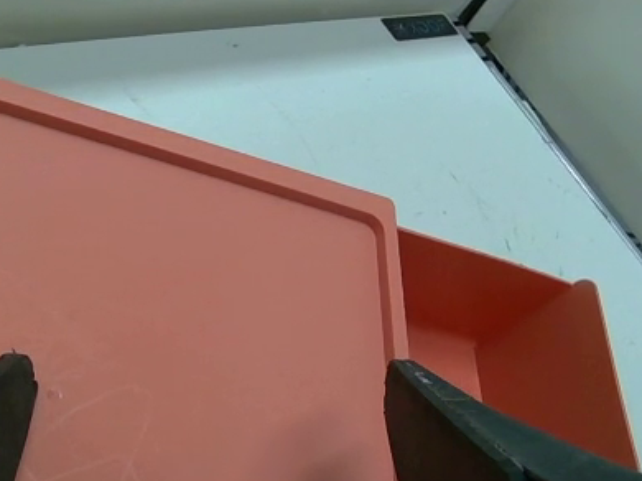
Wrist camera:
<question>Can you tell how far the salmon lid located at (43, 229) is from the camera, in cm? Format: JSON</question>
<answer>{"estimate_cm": 16.3}</answer>
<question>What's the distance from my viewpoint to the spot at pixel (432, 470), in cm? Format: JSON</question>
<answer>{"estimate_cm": 11.4}</answer>
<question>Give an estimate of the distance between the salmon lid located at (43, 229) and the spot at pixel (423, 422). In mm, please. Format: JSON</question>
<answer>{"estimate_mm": 108}</answer>
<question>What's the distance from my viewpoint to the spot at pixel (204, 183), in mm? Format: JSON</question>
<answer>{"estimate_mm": 200}</answer>
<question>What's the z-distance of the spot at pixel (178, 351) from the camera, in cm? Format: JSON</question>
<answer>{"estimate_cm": 16.3}</answer>
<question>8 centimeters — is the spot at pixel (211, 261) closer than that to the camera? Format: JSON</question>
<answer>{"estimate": false}</answer>
